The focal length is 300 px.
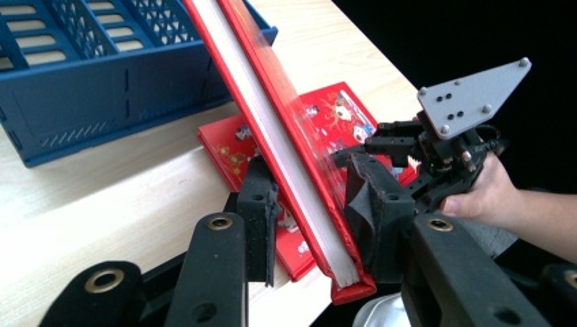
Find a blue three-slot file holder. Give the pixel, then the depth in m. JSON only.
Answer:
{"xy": [102, 87], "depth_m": 0.231}

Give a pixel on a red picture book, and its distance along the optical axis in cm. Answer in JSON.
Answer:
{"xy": [286, 136], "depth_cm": 9.7}

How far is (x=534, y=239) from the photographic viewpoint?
1.139 feet

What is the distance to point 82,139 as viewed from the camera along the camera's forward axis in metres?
0.262

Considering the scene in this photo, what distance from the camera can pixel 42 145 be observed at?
0.781 ft

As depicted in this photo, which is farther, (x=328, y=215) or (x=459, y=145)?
(x=459, y=145)

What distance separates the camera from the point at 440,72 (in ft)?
3.391

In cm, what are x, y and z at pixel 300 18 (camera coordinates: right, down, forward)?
(2.2, -26.7, 54.2)

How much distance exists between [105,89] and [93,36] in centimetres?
6.0

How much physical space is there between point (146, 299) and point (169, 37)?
0.330 meters

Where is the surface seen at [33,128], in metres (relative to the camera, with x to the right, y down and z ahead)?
(-0.191, -0.026, 0.220)

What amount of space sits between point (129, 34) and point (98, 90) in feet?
0.551

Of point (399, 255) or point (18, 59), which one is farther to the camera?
point (18, 59)

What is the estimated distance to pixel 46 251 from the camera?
220mm

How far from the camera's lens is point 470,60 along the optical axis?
0.934 m

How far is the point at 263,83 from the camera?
3.81 inches

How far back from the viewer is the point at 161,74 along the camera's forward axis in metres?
0.261

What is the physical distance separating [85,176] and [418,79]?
113.6 cm

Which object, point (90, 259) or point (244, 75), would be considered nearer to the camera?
point (244, 75)
